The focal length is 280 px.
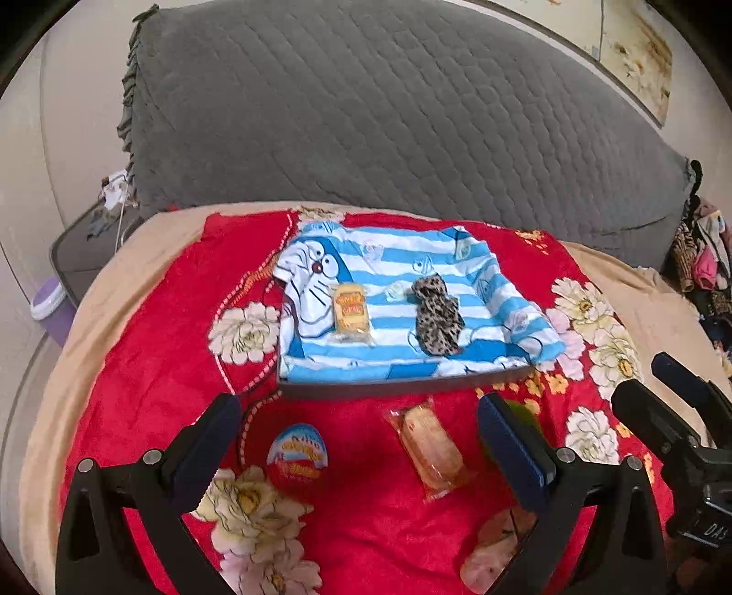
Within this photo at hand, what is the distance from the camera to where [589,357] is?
33.3 cm

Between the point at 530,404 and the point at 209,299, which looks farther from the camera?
the point at 209,299

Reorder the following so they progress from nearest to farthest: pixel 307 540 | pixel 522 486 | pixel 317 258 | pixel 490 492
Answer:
pixel 522 486 → pixel 307 540 → pixel 490 492 → pixel 317 258

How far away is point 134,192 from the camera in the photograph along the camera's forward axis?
529mm

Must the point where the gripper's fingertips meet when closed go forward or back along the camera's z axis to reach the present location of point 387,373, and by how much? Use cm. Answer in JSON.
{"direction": "forward", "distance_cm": 14.0}

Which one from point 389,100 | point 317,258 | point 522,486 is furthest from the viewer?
point 389,100

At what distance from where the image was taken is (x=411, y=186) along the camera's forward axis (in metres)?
0.603

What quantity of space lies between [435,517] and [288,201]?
2.074 feet

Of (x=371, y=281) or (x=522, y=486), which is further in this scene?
(x=371, y=281)

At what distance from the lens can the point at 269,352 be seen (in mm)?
313

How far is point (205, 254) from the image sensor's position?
0.418 meters

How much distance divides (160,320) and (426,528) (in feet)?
1.291

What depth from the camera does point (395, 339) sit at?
348mm

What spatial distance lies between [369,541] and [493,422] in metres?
0.186

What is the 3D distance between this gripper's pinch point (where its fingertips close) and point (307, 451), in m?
0.130

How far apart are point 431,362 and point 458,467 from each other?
111 mm

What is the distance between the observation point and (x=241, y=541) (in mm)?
175

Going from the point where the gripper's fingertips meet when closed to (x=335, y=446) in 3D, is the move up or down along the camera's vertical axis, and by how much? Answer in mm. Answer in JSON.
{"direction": "down", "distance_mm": 94}

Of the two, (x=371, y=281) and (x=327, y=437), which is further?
(x=371, y=281)

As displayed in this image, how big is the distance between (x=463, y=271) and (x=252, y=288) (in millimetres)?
327

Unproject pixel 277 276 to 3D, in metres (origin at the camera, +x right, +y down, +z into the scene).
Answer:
(-0.111, -0.048, 0.356)

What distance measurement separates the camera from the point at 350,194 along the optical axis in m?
0.607

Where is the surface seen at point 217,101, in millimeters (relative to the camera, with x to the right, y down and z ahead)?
(-319, -466, 429)

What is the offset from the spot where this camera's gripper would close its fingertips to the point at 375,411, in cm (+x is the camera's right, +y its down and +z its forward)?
(1.4, 6.6, 15.0)

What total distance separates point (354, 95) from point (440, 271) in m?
0.416

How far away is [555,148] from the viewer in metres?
0.525

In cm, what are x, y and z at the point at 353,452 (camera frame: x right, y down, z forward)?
(-0.8, 13.4, 24.9)
